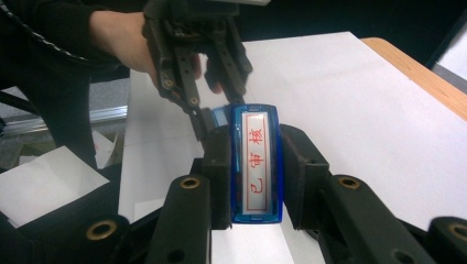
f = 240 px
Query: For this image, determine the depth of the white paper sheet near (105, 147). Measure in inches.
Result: 43.4 inches
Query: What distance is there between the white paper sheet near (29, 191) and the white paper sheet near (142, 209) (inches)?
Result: 5.5 inches
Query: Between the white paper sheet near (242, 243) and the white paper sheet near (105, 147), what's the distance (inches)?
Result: 41.5 inches
